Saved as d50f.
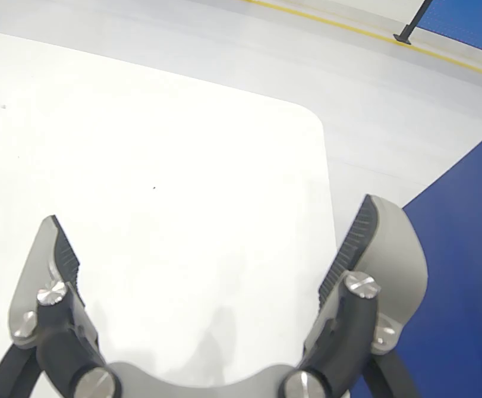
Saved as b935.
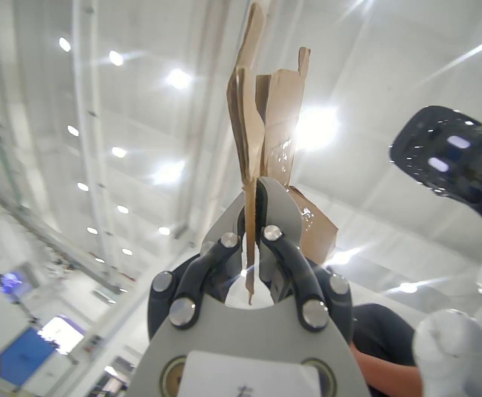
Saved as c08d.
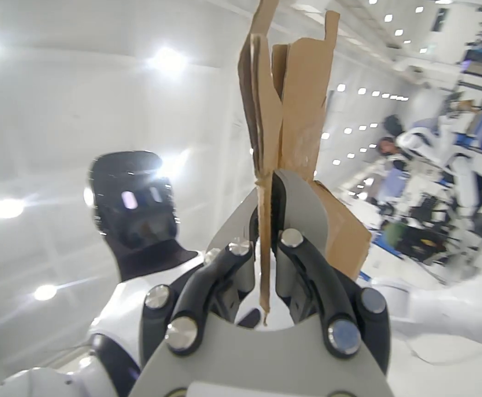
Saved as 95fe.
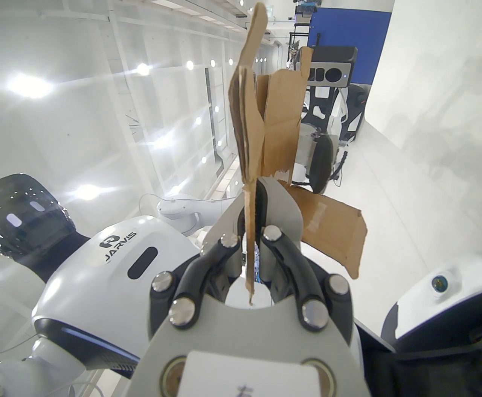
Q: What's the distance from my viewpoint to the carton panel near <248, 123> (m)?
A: The carton panel near <248, 123> sits about 0.086 metres away.
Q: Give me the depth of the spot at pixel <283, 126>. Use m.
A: I'd say 0.136 metres.
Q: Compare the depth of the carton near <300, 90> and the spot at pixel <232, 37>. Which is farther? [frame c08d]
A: the spot at pixel <232, 37>
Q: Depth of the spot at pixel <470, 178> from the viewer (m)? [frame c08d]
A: The spot at pixel <470, 178> sits about 1.807 metres away.
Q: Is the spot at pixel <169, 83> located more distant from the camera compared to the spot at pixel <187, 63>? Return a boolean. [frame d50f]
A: False
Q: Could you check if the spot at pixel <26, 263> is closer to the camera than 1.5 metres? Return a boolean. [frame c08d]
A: False
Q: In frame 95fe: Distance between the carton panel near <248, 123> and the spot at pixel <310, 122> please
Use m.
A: 0.232 metres
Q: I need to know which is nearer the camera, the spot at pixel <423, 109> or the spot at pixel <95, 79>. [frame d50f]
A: The nearer one is the spot at pixel <95, 79>.
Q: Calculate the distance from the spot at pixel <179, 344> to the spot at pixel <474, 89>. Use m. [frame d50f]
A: Just about 3.227 metres.
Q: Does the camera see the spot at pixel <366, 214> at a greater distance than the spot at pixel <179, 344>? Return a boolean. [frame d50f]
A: False
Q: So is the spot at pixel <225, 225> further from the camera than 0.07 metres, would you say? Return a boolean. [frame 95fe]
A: True
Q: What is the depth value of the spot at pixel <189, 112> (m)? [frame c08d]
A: 3.573 metres.
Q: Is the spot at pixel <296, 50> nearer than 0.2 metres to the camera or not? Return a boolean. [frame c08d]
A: True
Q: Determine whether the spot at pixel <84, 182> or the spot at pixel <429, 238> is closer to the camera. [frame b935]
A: The spot at pixel <429, 238>.
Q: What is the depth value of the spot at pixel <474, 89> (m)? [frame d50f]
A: Roughly 2.584 metres.
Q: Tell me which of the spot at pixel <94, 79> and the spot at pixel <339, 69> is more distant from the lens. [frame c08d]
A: The spot at pixel <339, 69>, it's more distant.
